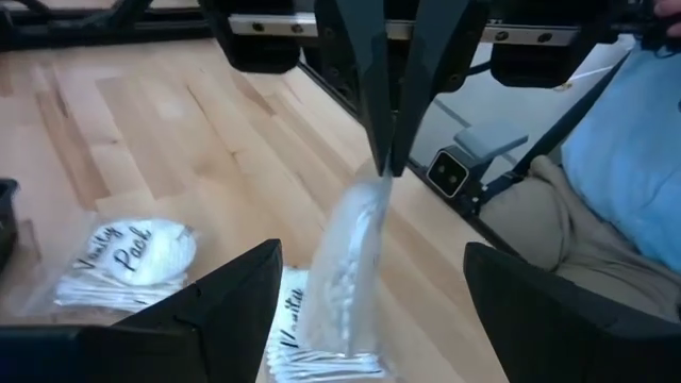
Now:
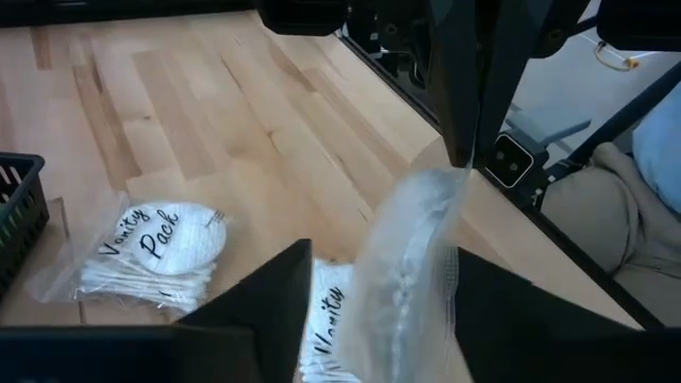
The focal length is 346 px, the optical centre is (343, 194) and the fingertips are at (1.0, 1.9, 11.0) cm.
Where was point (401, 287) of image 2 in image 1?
[348, 271]
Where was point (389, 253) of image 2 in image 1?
[338, 246]
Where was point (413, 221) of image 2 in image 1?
[354, 220]
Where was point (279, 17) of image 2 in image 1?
[241, 59]
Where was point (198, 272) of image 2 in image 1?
[170, 282]
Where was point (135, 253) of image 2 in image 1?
[110, 267]
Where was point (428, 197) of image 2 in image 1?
[364, 201]
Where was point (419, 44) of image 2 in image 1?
[352, 84]
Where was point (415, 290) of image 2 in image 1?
[357, 272]
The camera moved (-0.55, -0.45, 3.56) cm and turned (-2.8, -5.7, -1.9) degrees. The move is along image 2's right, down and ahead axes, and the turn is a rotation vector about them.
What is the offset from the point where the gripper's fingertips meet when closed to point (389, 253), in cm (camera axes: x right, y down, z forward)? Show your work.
Match in image 1: (338, 246)
Lens distortion: small
Without the rotation = (338, 246) rotated by (2.8, 5.7, 1.9) degrees = (371, 229)
Disparity in y = 229 - 253 = -24 px
Pixels from centre = 229 - 194 = 35 px
Depth = (focal length × move down - pixels from centre × move ahead) / disparity = (346 × (-0.45) - 35 × 3.56) / (-24) = (-155.7 - 124.6) / (-24) = -280.3 / (-24) = 11.7 cm
Right of the camera = (x - centre x) × depth / focal length = (389 - 343) × 11.7 / 346 = 1.6 cm
Down from the camera = (y - centre y) × depth / focal length = (253 - 194) × 11.7 / 346 = 2.0 cm
From the fingertips = (right, down, depth) - fingertips = (1.6, 2.0, 11.7) - (1.0, 1.9, 11.0) = (0.6, 0.1, 0.7) cm
Between the fingers? maybe
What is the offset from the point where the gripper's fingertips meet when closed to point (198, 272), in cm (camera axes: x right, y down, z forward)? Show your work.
Match in image 1: (170, 282)
Lens distortion: small
Without the rotation = (170, 282) rotated by (2.8, 5.7, 1.9) degrees = (210, 256)
Disparity in y = 256 - 272 = -16 px
Pixels from centre = 256 - 194 = 62 px
Depth = (focal length × move down - pixels from centre × move ahead) / disparity = (346 × (-0.45) - 62 × 3.56) / (-16) = (-155.7 - 220.72) / (-16) = -376.42 / (-16) = 23.5 cm
Right of the camera = (x - centre x) × depth / focal length = (198 - 343) × 23.5 / 346 = -9.8 cm
Down from the camera = (y - centre y) × depth / focal length = (272 - 194) × 23.5 / 346 = 5.3 cm
From the fingertips = (right, down, depth) - fingertips = (-9.8, 5.3, 23.5) - (1.0, 1.9, 11.0) = (-10.8, 3.4, 12.5) cm
Between the fingers? no
